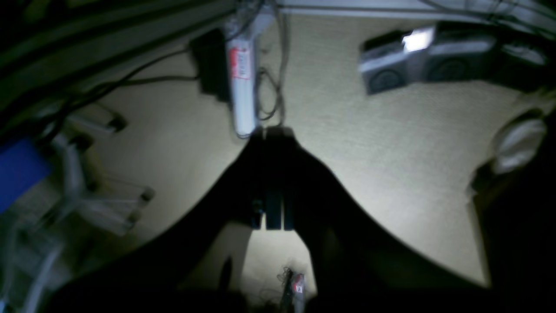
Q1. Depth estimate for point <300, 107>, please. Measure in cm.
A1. Approximately 71.2 cm.

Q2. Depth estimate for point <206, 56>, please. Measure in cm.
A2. Approximately 66.9 cm.

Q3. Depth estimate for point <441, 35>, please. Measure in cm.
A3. Approximately 47.2 cm.

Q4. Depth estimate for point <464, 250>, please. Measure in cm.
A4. Approximately 86.2 cm.

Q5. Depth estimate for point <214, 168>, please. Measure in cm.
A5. Approximately 103.4 cm.

